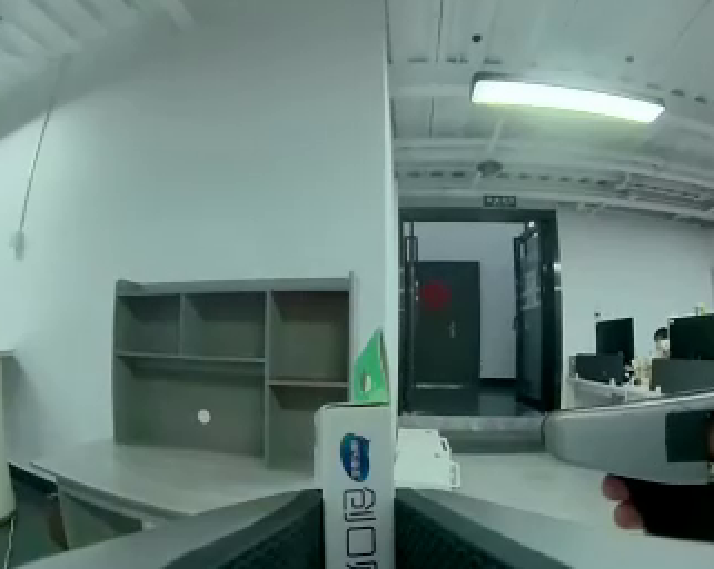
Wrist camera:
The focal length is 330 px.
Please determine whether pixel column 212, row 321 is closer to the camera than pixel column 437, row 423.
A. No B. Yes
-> B
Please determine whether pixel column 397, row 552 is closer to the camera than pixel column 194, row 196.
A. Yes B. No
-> A
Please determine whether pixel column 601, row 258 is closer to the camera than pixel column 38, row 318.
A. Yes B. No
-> B
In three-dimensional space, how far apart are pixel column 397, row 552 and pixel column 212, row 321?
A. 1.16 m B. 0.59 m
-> A
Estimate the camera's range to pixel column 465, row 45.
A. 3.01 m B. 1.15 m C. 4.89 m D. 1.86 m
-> D
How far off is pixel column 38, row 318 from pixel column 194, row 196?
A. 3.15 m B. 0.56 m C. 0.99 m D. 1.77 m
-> C
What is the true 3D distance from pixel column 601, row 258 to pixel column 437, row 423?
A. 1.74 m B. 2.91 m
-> B
